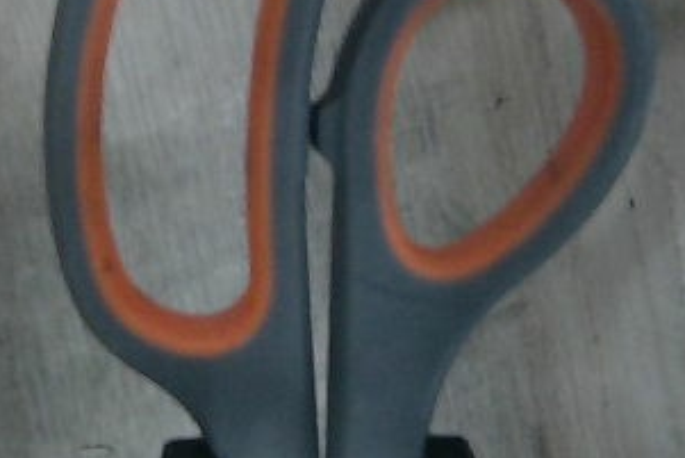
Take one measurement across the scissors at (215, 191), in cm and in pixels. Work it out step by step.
True size ≈ 6.5 cm
Opposite edges: (45, 108), (476, 320)
Size in pixels = √((476 - 45)² + (320 - 108)²) = 480 px
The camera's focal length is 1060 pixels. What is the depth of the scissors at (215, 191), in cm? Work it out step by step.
Distance = focal length × true size / size in pixels = 1060 × 6.5 / 480 = 14.4 cm
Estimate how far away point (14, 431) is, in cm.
19.7
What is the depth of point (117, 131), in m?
0.195
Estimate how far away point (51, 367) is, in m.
0.197
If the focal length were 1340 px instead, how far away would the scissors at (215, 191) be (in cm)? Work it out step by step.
Distance = focal length × true size / size in pixels = 1340 × 6.5 / 480 = 18.1 cm
